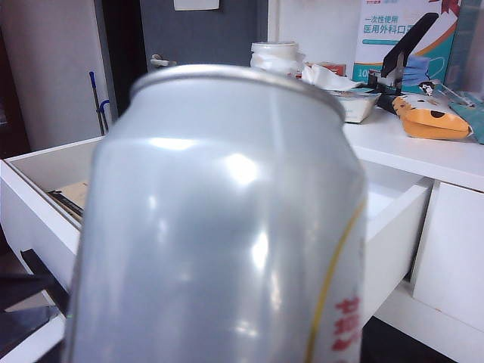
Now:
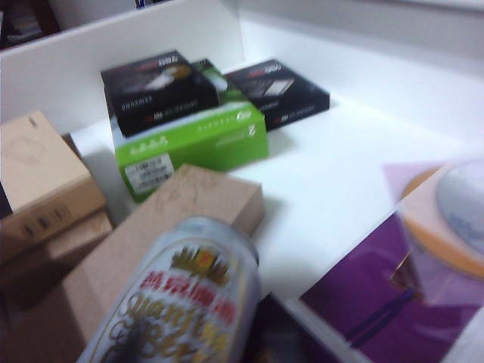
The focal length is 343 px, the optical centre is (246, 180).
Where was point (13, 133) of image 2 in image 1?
[79, 190]
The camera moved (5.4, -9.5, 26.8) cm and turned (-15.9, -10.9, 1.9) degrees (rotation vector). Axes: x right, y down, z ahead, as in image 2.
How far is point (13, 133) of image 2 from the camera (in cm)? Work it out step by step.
In image 1: (79, 190)
Lens distortion: small
Corrected for the turn = (79, 190) rotated by (15.9, 10.9, -1.9) degrees = (149, 100)
Shift in x = 149 − 13 = 136 px
Pixels from centre = 149 − 246 = -97 px
Depth = (focal length × move right − pixels from centre × move ahead) / shift = (343 × 5.4 − (-97) × 26.8) / 136 = (1852.2 − (-2599.6)) / 136 = 4451.8 / 136 = 32.7 cm
